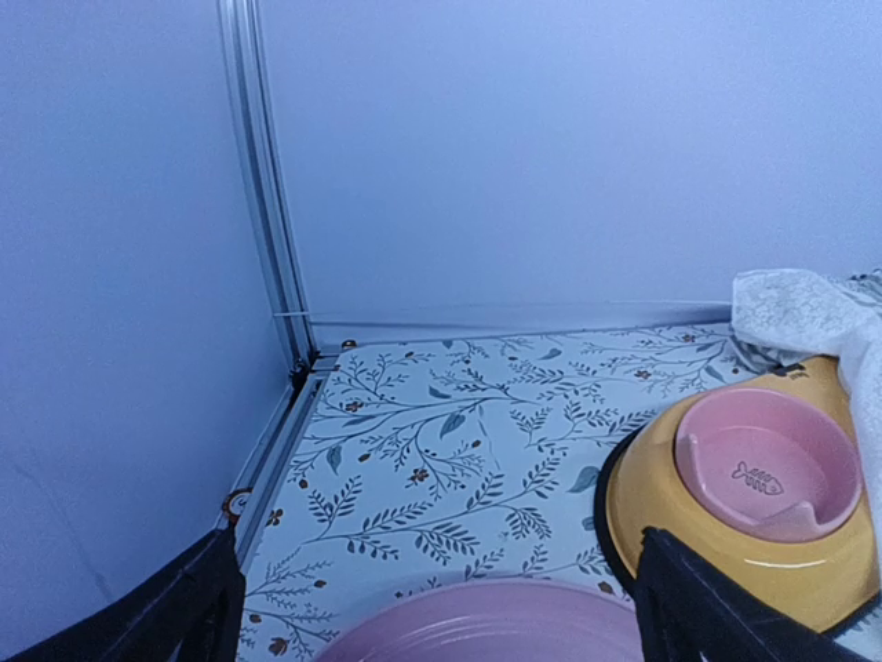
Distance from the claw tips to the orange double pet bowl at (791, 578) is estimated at 20 centimeters.
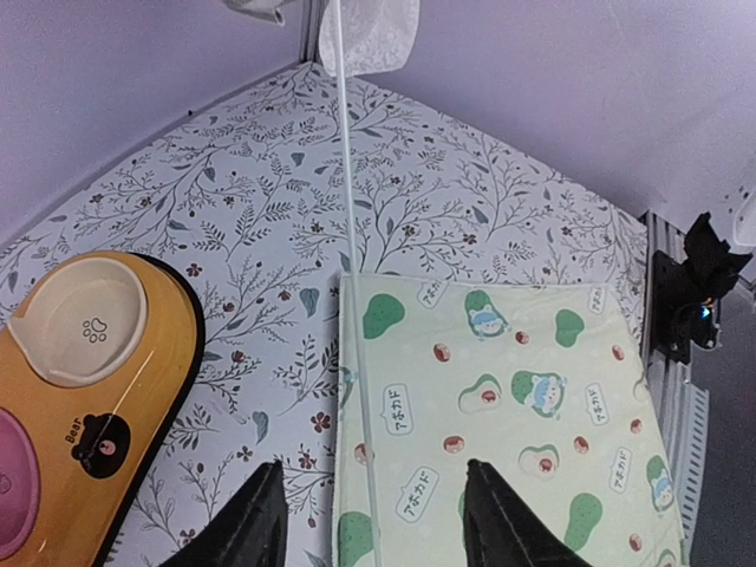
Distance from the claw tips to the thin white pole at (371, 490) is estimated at 21 centimeters.
